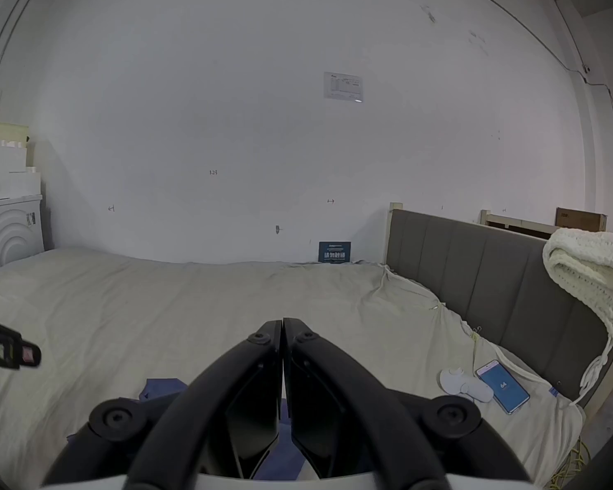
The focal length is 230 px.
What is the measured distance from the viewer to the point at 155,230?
3.590 ft

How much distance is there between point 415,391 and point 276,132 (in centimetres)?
117.2

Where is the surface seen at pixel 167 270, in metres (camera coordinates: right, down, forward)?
(-0.629, 0.128, 0.941)

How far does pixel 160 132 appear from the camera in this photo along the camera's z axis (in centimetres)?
97.8

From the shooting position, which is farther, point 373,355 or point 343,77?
point 343,77

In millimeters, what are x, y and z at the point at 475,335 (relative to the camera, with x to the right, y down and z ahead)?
(453, 253, 500)

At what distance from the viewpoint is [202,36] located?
0.867m

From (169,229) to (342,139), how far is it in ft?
3.418

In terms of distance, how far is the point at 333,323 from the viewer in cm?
65.9

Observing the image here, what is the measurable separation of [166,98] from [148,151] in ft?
1.032

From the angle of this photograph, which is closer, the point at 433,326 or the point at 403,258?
the point at 433,326

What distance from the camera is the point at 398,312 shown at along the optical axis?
27.52 inches

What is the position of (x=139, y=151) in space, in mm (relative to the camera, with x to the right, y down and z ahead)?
(-901, -488, 982)

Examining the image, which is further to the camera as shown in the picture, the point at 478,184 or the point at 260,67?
the point at 478,184

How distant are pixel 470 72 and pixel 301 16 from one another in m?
1.284

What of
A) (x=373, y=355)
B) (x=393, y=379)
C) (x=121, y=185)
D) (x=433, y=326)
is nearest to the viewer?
(x=393, y=379)

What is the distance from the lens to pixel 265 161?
110.8 centimetres

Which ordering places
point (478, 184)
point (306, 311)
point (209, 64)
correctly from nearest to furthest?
1. point (306, 311)
2. point (209, 64)
3. point (478, 184)

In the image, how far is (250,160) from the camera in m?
1.094

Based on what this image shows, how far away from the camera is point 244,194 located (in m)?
1.129

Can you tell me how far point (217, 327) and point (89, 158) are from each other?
132.2cm

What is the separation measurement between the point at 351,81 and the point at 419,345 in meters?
1.270

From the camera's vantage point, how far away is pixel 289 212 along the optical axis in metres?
1.186
